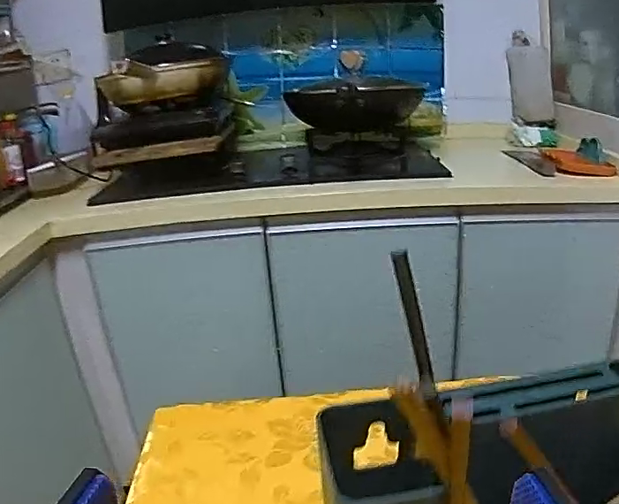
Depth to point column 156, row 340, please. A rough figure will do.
approximately 110 centimeters
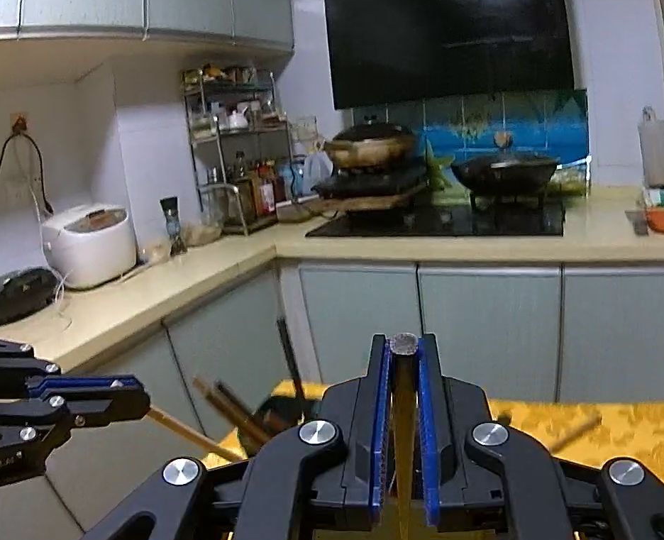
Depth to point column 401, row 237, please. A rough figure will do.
approximately 116 centimeters
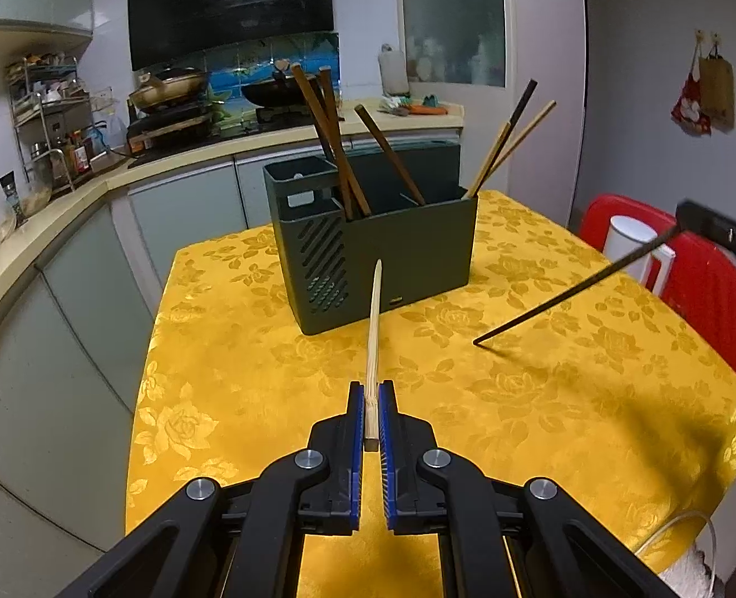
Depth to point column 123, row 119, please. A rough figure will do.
approximately 107 centimeters
